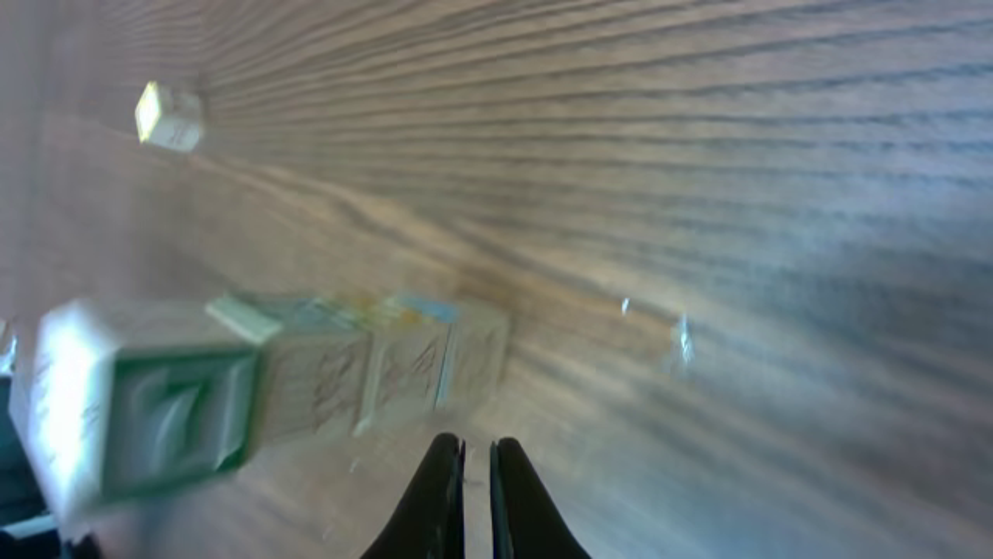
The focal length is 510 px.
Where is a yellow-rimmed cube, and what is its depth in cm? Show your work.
Location: (171, 109)
Edge pixels: (137, 109), (202, 125)
Apparent span = √((202 − 137)² + (125 − 109)²) = 67 px
True span ≈ 4.2 cm
Depth = focal length × true span / apparent span = 510 × 4.2 / 67 = 32.0 cm
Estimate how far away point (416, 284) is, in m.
0.208
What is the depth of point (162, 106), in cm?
32.1
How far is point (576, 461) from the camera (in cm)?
16.0
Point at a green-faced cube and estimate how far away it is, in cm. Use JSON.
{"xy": [143, 388], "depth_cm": 8.9}
